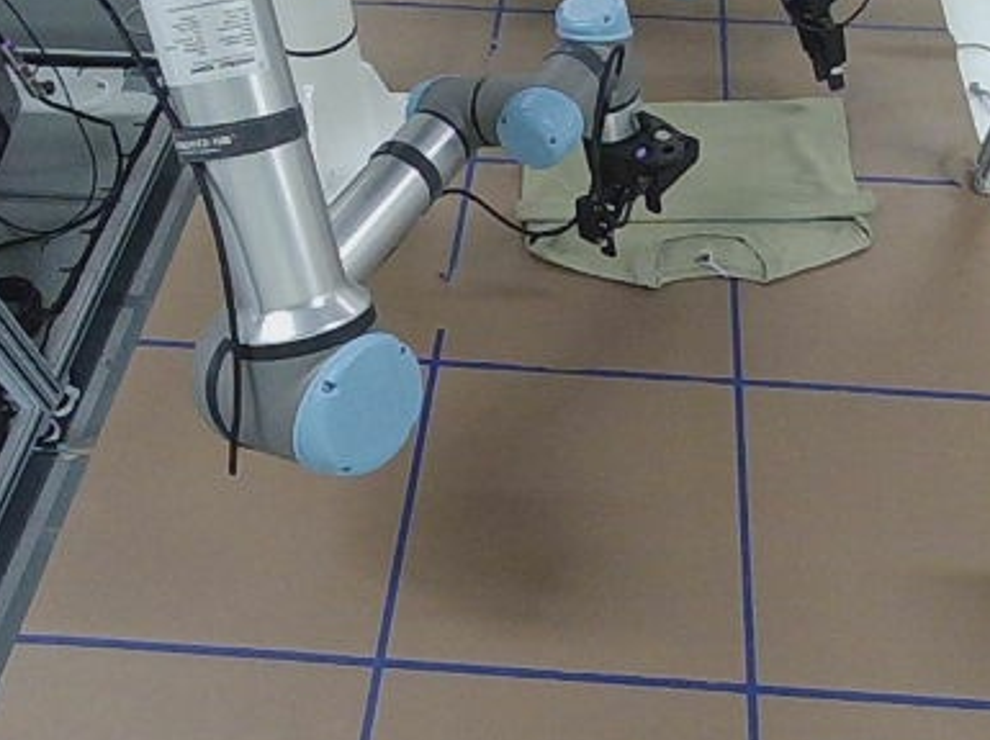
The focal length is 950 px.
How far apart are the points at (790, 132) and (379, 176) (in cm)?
79.3
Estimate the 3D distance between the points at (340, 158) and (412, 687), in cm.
80.7
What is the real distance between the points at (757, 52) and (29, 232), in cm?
182.6
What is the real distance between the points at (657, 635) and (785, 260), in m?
0.593
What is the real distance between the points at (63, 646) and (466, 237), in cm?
73.6
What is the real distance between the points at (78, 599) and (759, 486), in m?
0.791
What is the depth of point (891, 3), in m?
1.720
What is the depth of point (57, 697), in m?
0.996
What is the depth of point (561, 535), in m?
1.106
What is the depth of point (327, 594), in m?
1.062
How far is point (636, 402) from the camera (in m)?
1.213
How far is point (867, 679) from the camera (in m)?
1.009
